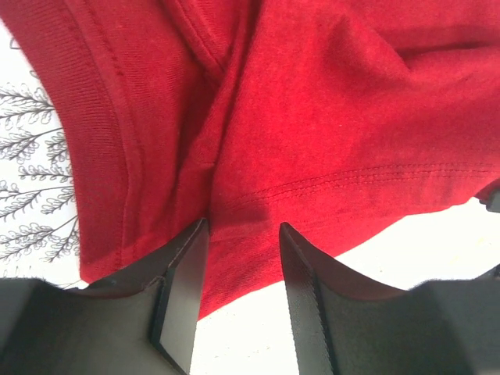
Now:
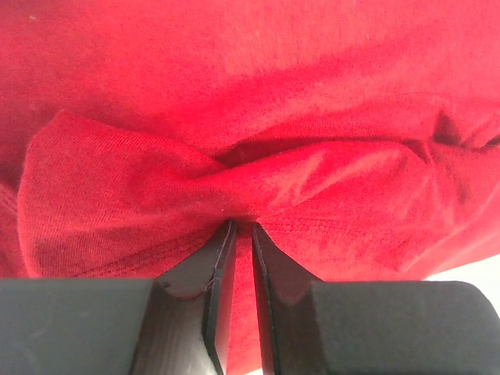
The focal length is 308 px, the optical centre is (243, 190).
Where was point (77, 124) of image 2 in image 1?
out of view
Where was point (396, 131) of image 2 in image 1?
out of view
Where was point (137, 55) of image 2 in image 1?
out of view
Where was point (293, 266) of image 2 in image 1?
on the gripper
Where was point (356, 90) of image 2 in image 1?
out of view
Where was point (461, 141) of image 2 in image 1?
out of view
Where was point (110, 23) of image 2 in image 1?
out of view
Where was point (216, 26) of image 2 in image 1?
out of view
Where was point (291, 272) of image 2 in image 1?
on the gripper
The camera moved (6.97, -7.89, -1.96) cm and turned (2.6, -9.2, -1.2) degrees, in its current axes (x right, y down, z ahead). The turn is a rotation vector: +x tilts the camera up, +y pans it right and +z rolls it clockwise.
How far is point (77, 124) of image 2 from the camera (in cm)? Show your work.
Match in image 1: out of view, so can't triangulate
Depth by eye ≈ 10.9 cm
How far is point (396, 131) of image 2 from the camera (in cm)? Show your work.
Match in image 1: out of view, so can't triangulate
Depth by eye ≈ 15.5 cm
